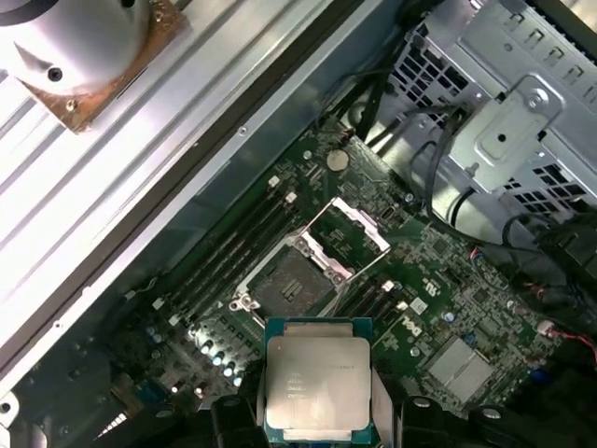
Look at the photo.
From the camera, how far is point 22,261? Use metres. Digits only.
0.358

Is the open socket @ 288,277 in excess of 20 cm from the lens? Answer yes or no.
Yes

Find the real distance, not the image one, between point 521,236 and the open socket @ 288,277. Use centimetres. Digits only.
22.8

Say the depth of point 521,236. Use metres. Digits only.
0.354

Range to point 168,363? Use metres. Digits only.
0.335

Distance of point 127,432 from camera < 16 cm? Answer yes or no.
Yes

